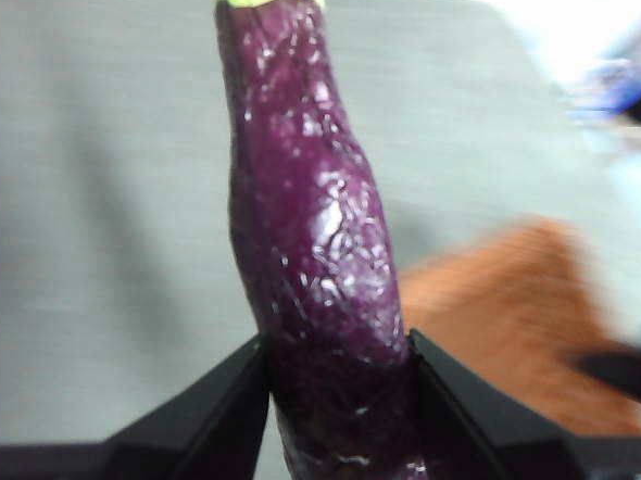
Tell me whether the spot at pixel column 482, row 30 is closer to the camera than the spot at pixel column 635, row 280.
nope

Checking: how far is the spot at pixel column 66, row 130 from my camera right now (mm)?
424

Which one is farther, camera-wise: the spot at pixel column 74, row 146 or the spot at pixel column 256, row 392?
spot at pixel column 74, row 146

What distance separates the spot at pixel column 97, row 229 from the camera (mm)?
394

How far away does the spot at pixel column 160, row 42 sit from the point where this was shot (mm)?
519

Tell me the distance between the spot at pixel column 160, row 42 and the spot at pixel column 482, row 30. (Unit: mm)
602

